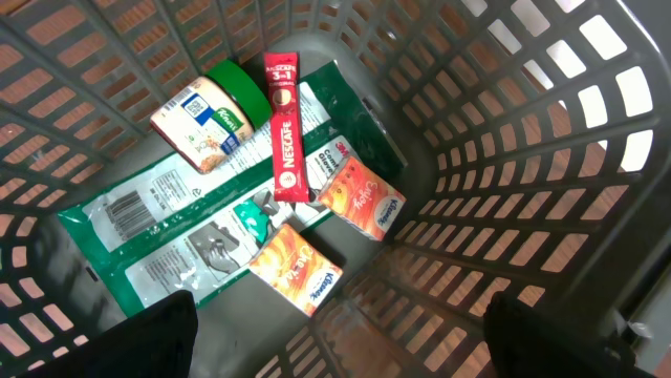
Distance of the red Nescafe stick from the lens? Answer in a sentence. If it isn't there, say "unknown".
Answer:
The red Nescafe stick sits about 33.8 cm away.
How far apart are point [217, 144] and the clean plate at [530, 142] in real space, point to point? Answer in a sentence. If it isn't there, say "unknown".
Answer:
unknown
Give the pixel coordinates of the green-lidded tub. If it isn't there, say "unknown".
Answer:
[213, 113]
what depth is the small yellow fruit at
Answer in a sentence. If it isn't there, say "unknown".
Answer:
unknown
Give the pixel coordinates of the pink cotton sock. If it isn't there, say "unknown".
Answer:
unknown
